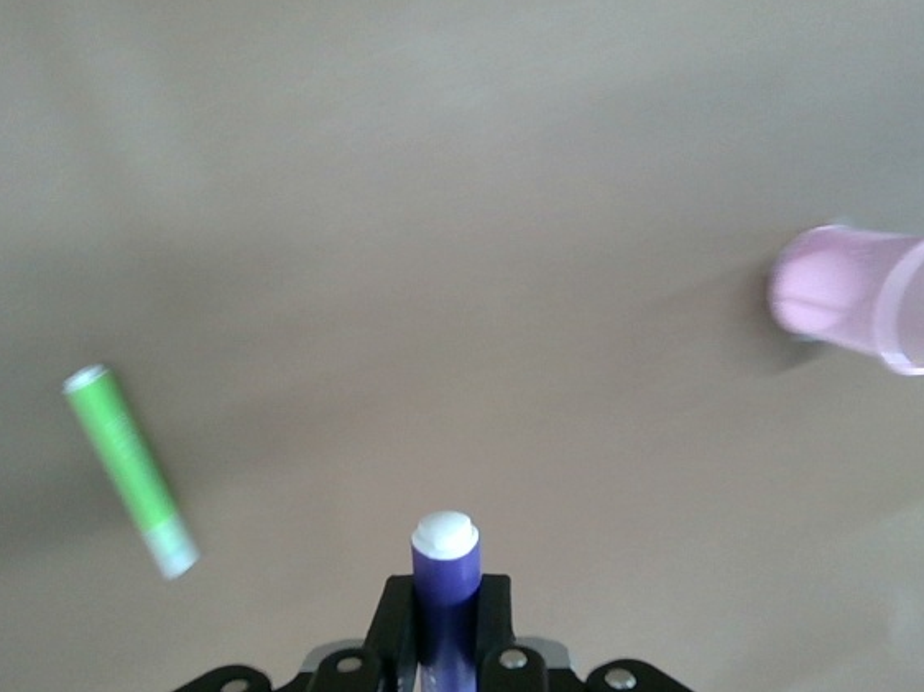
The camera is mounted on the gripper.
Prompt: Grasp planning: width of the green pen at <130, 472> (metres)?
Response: Roughly 0.027 metres.

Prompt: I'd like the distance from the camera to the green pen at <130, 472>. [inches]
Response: Roughly 14.2 inches.

